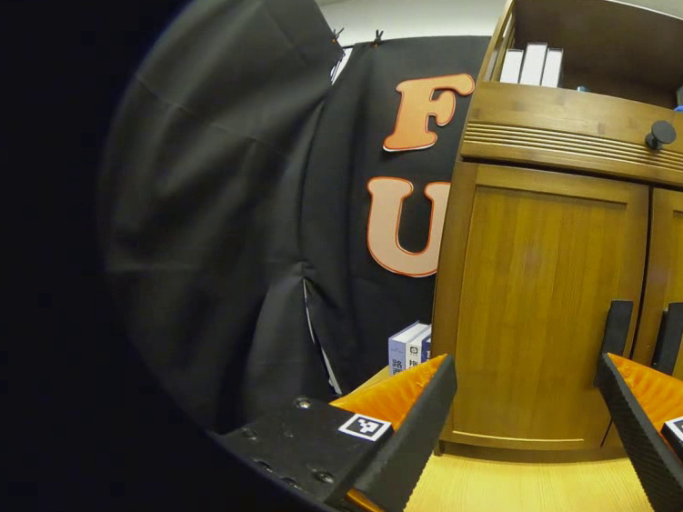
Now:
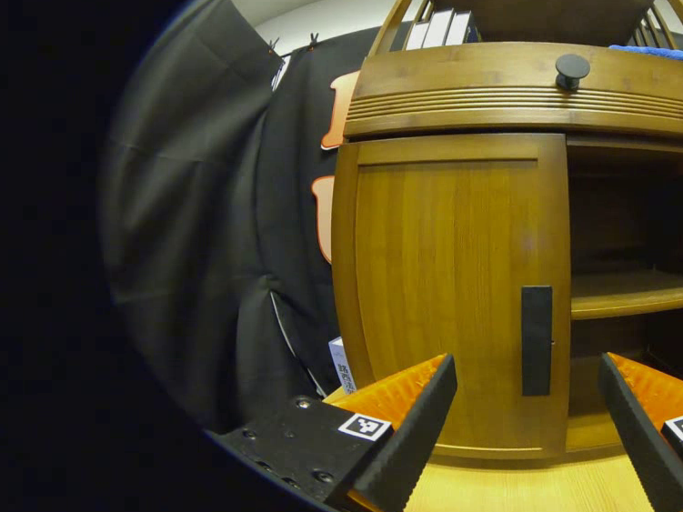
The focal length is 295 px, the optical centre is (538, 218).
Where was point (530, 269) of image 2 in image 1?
[612, 290]
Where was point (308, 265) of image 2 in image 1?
[348, 258]
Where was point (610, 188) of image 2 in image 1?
hidden
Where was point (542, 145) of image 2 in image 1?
[631, 193]
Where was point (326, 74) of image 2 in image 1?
[391, 75]
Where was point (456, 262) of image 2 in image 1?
[555, 278]
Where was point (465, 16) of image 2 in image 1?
[558, 54]
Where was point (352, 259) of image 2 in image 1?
[461, 265]
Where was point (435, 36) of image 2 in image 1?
[532, 70]
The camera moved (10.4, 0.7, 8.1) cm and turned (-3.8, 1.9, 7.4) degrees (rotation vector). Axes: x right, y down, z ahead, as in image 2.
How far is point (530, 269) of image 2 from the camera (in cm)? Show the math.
Same point in image 1: (612, 290)
Lens distortion: too large to triangulate
Depth ≈ 30.1 cm
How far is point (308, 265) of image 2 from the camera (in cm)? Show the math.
Same point in image 1: (348, 258)
Lens distortion: too large to triangulate
Depth ≈ 66.7 cm
